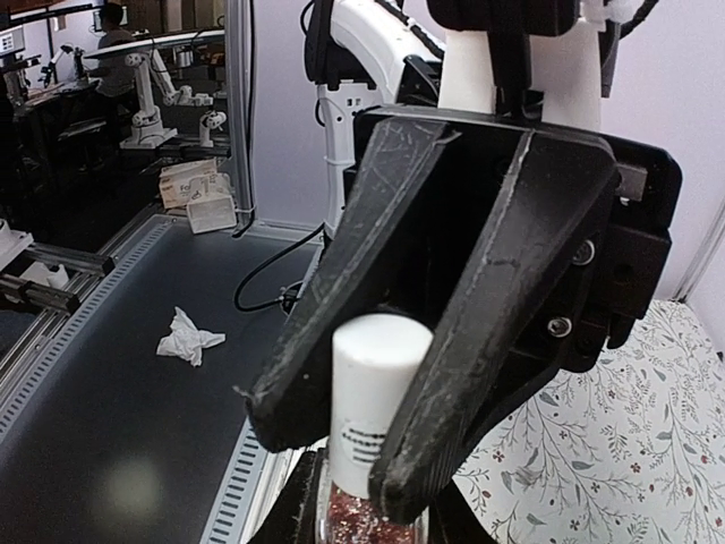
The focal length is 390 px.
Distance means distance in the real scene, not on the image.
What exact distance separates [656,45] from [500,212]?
720 mm

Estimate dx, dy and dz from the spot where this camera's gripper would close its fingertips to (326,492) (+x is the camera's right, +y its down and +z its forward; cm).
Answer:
(-0.9, -0.8, -2.6)

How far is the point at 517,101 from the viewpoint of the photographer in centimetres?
9.7

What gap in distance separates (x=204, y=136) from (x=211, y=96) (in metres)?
0.131

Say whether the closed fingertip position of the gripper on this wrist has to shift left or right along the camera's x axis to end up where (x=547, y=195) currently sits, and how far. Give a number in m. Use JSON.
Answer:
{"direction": "right", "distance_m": 0.034}

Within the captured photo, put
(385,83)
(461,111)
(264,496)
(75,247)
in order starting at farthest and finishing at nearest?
(75,247) > (264,496) > (385,83) > (461,111)

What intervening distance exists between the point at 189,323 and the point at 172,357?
5.6 cm

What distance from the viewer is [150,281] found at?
2.017 feet

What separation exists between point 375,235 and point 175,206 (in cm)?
87.7

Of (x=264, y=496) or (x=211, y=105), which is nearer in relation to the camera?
(x=264, y=496)

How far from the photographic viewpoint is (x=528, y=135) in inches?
3.06

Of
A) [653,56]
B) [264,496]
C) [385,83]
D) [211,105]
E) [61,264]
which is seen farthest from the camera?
[211,105]

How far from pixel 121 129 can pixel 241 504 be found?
330.9cm

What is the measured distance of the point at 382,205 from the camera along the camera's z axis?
0.245 ft

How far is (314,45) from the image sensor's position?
0.361m

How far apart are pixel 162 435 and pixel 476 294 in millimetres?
475

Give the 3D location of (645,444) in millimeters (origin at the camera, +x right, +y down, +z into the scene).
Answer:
(402, 250, 411)

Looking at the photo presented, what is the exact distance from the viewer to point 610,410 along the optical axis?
462 millimetres

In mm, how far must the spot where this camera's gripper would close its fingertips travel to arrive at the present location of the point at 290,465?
354

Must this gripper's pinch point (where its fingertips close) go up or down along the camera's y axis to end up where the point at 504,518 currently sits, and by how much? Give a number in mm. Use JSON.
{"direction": "down", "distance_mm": 225}

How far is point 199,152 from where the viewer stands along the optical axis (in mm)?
1091

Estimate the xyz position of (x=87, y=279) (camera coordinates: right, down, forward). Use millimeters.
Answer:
(-523, 18, 604)

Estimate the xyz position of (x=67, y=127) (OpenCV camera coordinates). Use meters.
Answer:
(-2.366, -1.134, 2.308)

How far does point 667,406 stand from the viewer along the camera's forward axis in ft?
1.508

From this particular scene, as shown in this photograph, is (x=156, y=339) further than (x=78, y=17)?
No

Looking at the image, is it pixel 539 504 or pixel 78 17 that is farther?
pixel 78 17

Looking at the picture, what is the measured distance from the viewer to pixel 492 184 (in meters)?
0.091
